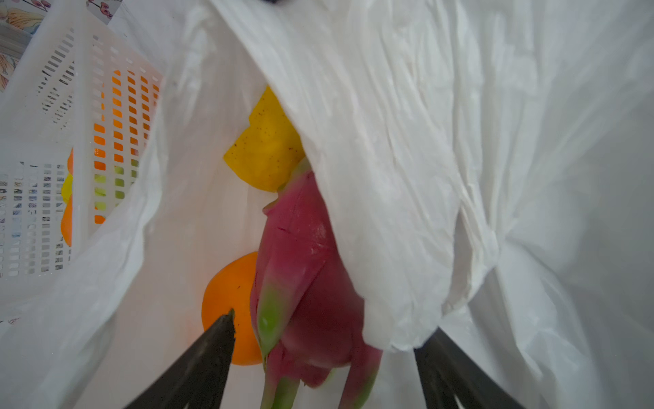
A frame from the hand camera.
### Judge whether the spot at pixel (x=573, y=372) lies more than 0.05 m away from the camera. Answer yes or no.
yes

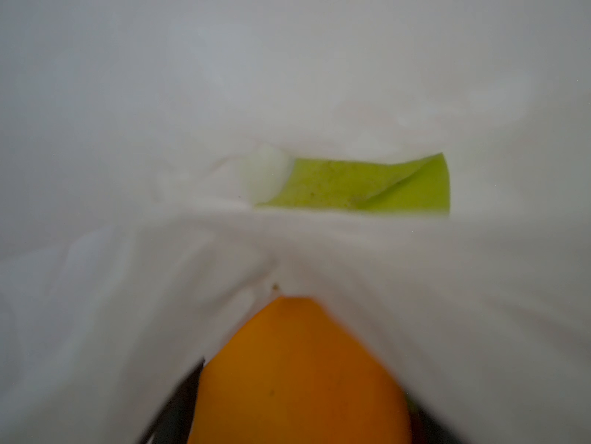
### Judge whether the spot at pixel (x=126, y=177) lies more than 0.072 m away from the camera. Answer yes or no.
yes

